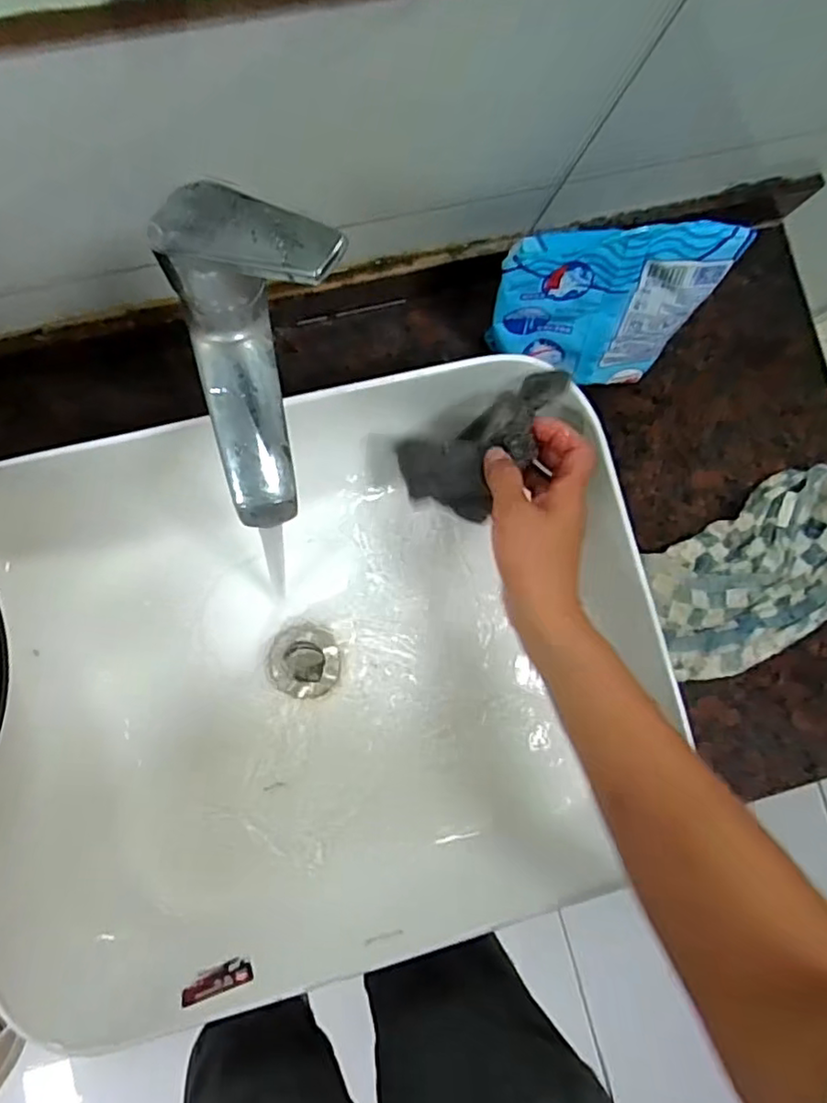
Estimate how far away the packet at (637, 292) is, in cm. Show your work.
Edges: (503, 260), (752, 243)
Physical span ~ 20.0 cm
Span in the image = sqrt((752 - 503)**2 + (260 - 243)**2) = 250 px
Focal length ~ 630 px
Distance from the camera = focal length * physical span / span in the image = 630 * 20.0 / 250 = 50.4 cm
